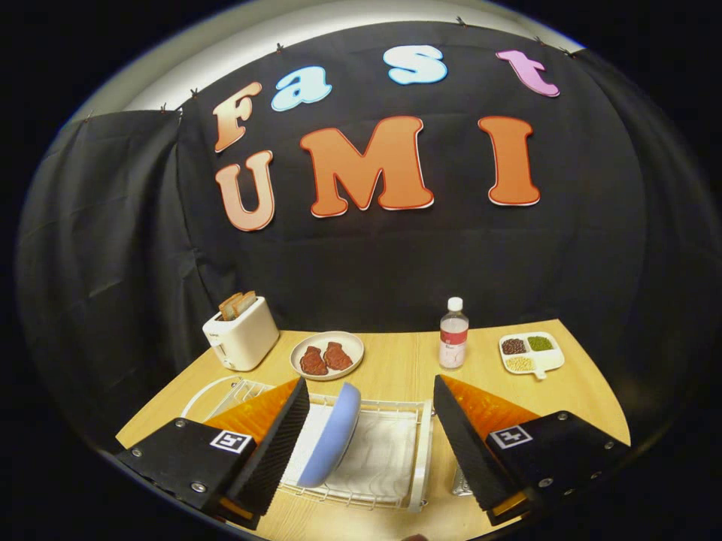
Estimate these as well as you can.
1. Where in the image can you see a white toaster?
<242, 333>
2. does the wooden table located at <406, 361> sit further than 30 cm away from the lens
yes
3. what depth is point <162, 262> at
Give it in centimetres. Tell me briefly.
Maybe 77.1 cm.
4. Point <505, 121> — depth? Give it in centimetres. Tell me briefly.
It's 45.2 cm away.
